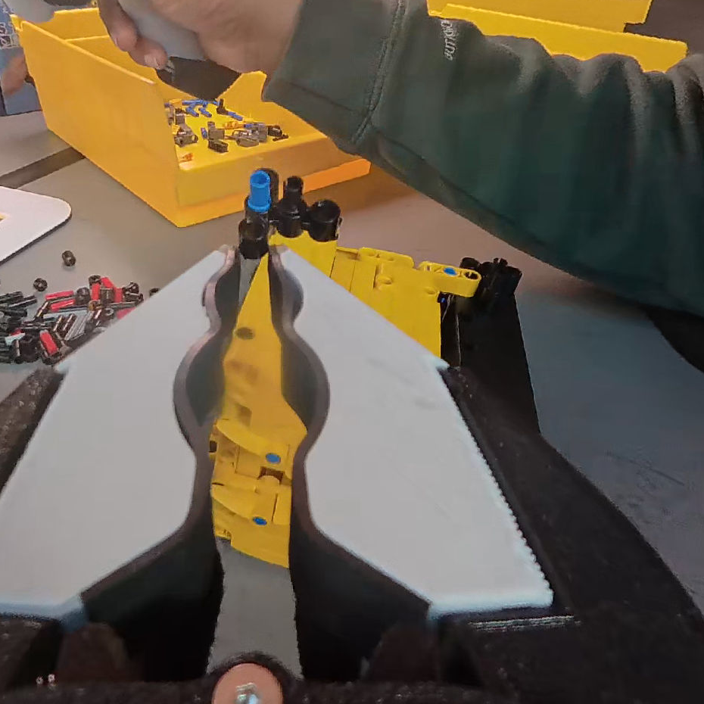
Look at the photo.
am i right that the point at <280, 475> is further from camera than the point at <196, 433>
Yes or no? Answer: yes
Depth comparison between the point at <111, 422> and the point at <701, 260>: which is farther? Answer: the point at <701, 260>
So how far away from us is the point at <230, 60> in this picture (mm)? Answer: around 309 mm
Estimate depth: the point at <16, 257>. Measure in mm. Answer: around 364 mm
